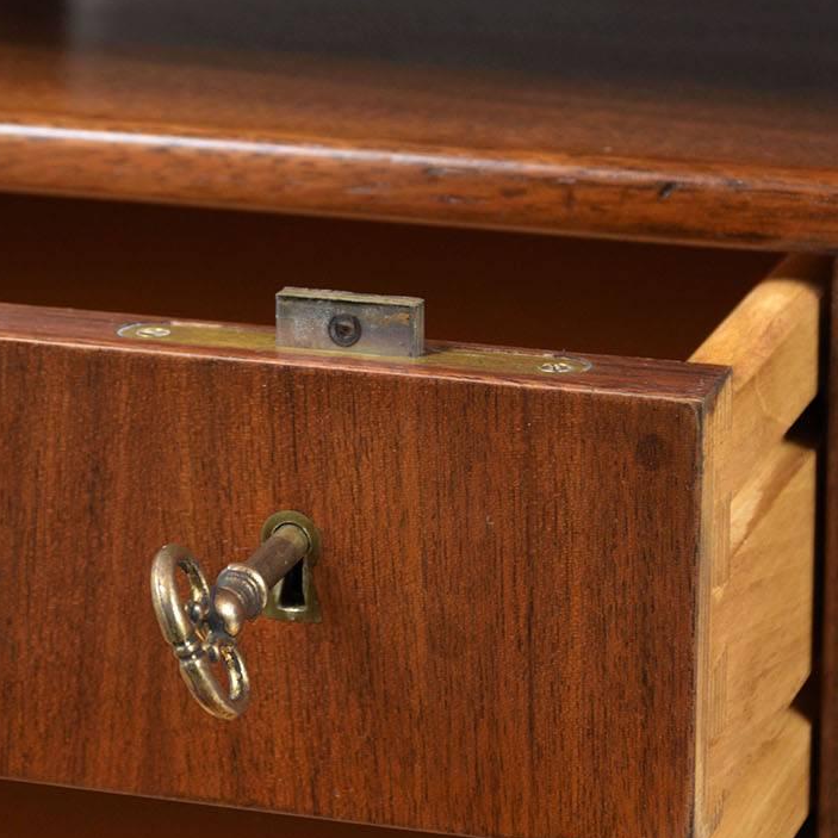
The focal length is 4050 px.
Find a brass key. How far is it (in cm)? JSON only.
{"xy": [229, 608], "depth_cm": 55.2}
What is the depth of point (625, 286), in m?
0.76
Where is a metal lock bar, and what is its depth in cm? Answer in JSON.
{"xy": [348, 322], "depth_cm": 57.7}
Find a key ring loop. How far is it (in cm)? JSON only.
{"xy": [199, 635], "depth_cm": 55.2}
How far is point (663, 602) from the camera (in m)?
0.56
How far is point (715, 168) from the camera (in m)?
0.62
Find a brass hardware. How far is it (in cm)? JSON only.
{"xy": [361, 351], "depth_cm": 57.7}
